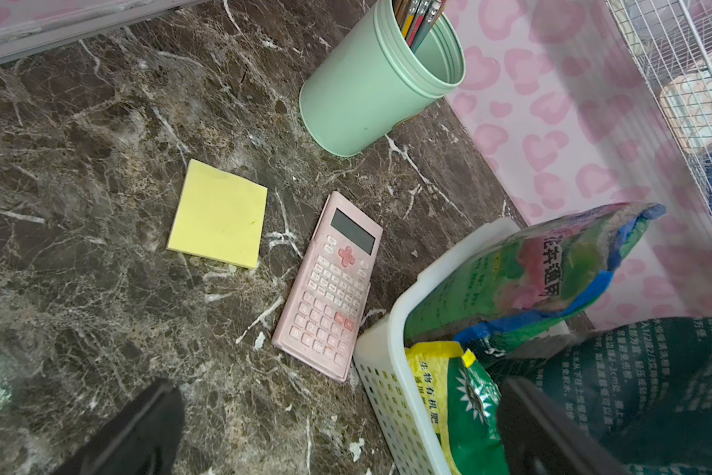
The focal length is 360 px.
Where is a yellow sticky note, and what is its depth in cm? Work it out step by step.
Location: (220, 213)
Opposite edges: (211, 258), (231, 174)
Apparent size = sqrt((231 - 211)^2 + (258 - 174)^2) = 86 px
Real size: about 7.3 cm
Depth = focal length * real size / apparent size = 360 * 7.3 / 86 = 30.6 cm
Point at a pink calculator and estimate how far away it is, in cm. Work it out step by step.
Location: (317, 329)
Opposite edges: (307, 363), (365, 215)
Apparent size = sqrt((365 - 307)^2 + (363 - 215)^2) = 159 px
Real size: about 15.8 cm
Depth = focal length * real size / apparent size = 360 * 15.8 / 159 = 35.8 cm
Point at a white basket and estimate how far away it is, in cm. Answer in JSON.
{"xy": [382, 380], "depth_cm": 31.3}
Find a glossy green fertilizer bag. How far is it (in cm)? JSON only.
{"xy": [534, 279], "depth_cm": 26.5}
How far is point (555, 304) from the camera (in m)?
0.232
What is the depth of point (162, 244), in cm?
29.1
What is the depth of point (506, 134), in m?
0.648
